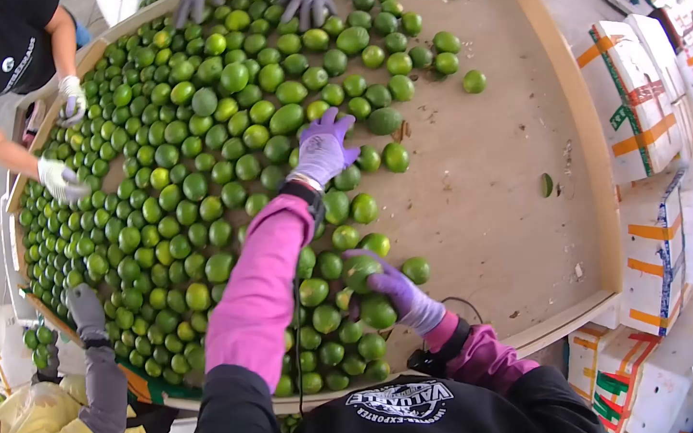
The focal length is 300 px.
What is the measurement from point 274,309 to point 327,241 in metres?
0.22

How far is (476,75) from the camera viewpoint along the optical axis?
53.8cm

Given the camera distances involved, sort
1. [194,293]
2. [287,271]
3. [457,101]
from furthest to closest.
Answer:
[457,101]
[194,293]
[287,271]

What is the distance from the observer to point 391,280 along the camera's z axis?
366 millimetres

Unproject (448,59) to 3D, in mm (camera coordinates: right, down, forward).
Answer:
(231, -326, 544)

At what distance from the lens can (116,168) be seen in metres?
0.59

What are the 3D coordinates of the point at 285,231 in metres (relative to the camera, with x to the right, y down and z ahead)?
(-0.079, 0.020, 0.381)

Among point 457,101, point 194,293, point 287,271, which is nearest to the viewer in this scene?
point 287,271

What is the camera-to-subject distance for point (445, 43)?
538mm

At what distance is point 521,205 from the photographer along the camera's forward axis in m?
0.57

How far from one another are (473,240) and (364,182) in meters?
0.26

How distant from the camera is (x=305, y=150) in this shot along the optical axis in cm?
46.8

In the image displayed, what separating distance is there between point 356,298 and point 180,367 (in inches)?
17.88

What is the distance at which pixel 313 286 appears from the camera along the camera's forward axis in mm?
525

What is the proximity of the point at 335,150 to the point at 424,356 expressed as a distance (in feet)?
1.17

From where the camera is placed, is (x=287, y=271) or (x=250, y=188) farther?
(x=250, y=188)

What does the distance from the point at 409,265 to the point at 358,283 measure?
0.20 m

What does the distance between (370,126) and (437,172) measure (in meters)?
0.16

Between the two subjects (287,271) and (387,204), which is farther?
(387,204)

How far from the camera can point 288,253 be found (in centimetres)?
37.9

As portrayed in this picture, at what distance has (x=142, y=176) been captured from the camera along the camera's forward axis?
1.782 ft

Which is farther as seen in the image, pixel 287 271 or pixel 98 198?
pixel 98 198

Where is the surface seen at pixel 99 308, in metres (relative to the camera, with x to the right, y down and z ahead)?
(-0.540, 0.227, 0.468)
